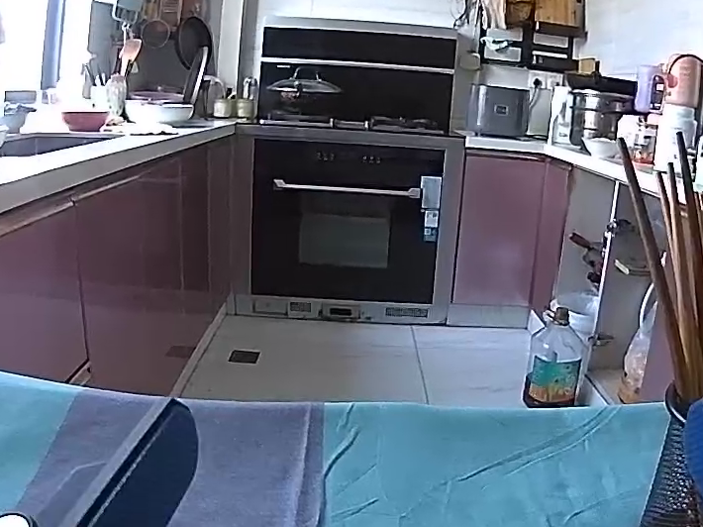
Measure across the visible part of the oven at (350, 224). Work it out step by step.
Real size ≈ 87.5 cm
Endpoints: (242, 217), (455, 232)
Size in pixels = √((455 - 242)² + (232 - 217)²) = 214 px
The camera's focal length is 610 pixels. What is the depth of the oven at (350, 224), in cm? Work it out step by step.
Distance = focal length × real size / size in pixels = 610 × 87.5 / 214 = 249.4 cm
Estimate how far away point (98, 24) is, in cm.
201.5
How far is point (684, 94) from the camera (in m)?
1.799
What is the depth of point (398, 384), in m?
2.033
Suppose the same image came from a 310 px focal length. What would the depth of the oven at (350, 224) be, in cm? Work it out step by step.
Distance = focal length × real size / size in pixels = 310 × 87.5 / 214 = 126.8 cm
